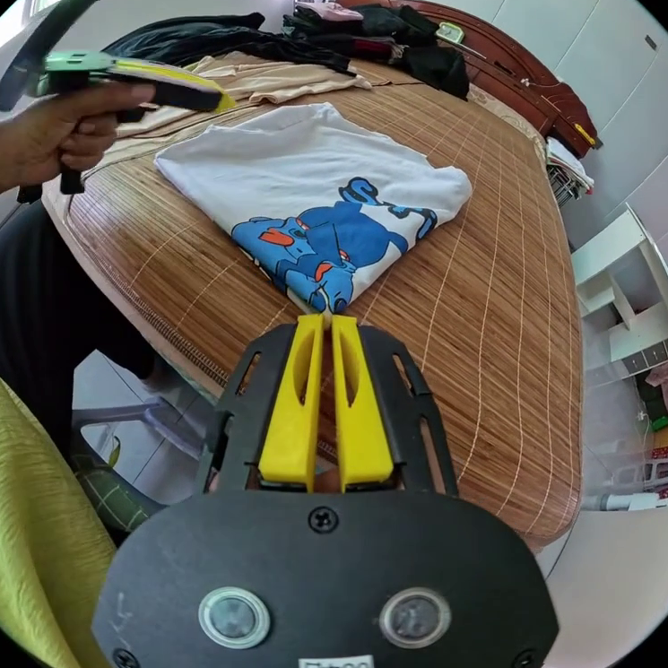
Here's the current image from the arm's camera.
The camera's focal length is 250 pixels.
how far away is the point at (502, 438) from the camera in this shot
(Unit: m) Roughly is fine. 0.29 m.
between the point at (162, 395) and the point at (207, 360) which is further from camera The point at (162, 395).
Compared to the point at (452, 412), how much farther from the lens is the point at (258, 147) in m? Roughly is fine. 0.10 m.
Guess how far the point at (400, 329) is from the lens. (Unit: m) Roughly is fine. 0.33 m.
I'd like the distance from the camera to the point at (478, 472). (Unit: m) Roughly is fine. 0.26 m.
